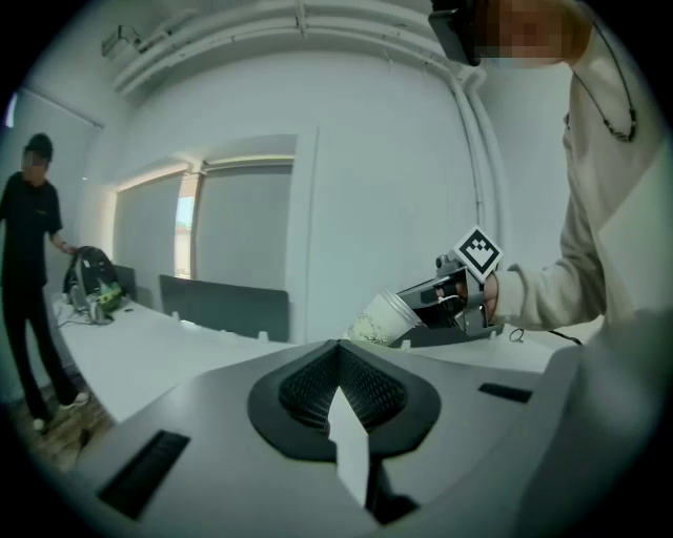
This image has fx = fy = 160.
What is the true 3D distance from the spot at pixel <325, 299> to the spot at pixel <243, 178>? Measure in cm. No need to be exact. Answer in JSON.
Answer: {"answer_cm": 87}
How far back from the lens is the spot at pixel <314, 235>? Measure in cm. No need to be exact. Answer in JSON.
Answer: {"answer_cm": 76}
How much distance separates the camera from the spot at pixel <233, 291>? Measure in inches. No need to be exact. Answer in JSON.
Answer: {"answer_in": 25}
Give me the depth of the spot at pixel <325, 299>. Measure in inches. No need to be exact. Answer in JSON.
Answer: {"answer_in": 30}
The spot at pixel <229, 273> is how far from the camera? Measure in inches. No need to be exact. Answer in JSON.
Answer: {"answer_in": 33}
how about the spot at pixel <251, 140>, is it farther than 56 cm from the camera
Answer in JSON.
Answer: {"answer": true}
